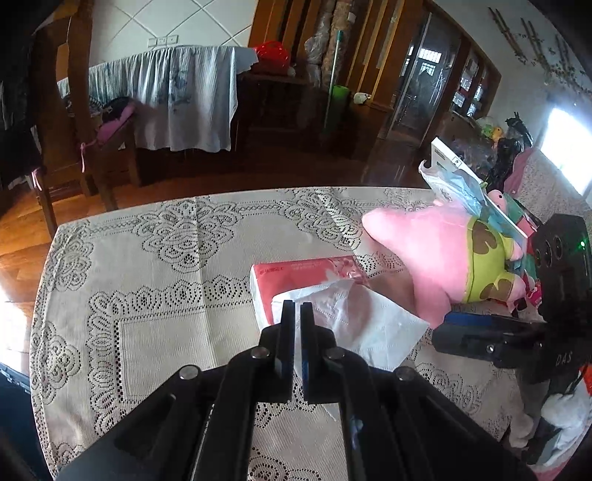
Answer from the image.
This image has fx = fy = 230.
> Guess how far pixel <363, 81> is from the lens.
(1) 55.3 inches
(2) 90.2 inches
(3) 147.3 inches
(1) 55.3 inches
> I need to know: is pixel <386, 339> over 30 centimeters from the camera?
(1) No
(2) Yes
(1) No
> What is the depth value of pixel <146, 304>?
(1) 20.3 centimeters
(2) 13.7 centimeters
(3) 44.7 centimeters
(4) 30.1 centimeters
(1) 20.3 centimeters
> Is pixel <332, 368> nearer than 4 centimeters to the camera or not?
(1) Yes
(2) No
(2) No
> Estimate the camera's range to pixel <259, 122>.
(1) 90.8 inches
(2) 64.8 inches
(2) 64.8 inches
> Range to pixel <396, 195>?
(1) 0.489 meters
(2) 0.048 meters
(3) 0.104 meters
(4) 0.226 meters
(1) 0.489 meters
